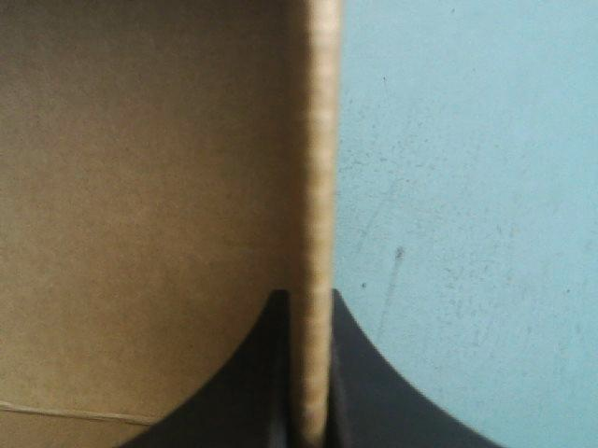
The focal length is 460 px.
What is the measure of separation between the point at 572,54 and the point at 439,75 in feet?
0.375

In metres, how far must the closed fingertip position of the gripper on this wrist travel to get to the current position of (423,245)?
0.259

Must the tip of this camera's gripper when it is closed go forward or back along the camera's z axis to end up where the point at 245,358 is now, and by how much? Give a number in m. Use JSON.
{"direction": "back", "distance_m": 0.037}

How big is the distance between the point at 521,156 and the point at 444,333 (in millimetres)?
156

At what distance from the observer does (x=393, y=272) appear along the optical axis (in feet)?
1.176

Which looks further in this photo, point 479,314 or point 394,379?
point 479,314

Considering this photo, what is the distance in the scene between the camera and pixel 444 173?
0.374 metres

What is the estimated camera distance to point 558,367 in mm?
349

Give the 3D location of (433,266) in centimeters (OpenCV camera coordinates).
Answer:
(10.5, 5.0, 36.0)

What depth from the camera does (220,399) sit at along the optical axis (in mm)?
72

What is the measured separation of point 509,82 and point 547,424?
268 mm

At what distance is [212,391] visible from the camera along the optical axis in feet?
0.244

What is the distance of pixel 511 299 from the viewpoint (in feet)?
1.171

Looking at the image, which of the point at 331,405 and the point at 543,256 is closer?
the point at 331,405

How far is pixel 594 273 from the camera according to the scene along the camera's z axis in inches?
14.28

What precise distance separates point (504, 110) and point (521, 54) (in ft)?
0.174

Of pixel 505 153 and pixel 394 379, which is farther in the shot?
pixel 505 153

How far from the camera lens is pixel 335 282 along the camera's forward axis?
35.6 centimetres

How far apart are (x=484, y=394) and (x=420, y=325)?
67 millimetres

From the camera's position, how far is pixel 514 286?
0.359 metres

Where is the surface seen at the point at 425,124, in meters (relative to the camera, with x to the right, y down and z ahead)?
(0.105, -0.064, 0.381)

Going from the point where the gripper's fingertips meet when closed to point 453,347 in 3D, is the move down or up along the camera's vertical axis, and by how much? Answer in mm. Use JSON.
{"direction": "down", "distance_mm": 77}

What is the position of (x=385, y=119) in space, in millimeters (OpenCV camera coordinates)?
(72, -68, 381)

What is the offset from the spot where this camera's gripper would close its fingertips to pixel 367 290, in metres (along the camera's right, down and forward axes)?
(0.052, 0.036, 0.233)

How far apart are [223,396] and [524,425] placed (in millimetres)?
350
